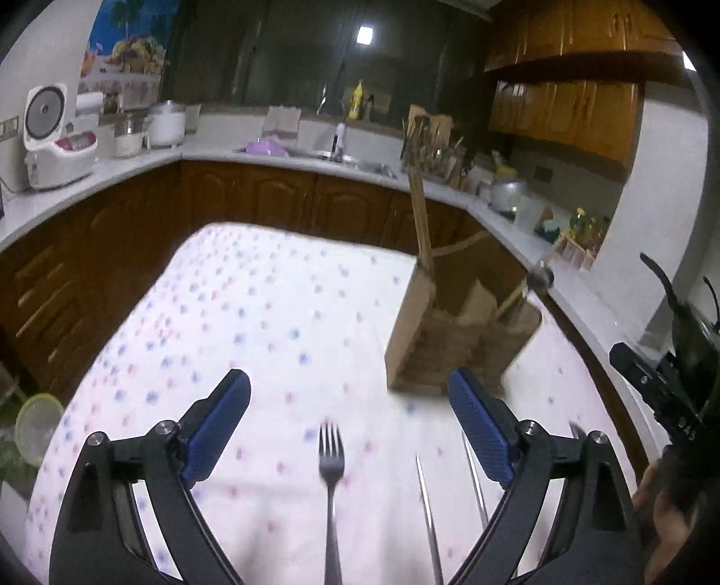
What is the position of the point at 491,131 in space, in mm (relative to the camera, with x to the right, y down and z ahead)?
(958, -1093, 1422)

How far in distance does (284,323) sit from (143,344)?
0.187 m

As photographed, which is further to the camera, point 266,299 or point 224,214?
point 224,214

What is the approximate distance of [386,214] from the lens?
4.091 ft

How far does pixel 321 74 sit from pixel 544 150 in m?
1.524

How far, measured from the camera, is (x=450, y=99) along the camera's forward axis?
4.739 feet

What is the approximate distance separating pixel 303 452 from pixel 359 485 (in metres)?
0.059

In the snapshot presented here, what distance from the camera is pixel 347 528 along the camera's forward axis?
16.8 cm

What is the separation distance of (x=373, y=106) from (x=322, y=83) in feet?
1.272

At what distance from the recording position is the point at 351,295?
44.1 cm

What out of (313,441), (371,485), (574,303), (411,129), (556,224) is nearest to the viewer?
(371,485)

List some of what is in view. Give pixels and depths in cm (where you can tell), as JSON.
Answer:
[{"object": "green-lidded container", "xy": [38, 428]}, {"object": "table", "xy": [226, 316], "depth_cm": 34.0}, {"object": "metal fork", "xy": [332, 477], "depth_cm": 20.6}, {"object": "wooden utensil holder", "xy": [454, 346], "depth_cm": 26.5}, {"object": "wooden handle", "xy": [511, 300], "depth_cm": 29.1}, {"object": "rice cooker", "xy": [53, 140]}]

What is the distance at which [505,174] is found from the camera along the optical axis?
1384 millimetres

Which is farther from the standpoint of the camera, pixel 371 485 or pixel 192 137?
pixel 192 137

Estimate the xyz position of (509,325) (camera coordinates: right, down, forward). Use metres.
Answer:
(0.198, 0.035, 0.295)

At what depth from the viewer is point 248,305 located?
36.7 centimetres

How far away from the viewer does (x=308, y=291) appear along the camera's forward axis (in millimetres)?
425

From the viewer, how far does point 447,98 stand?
56.79 inches
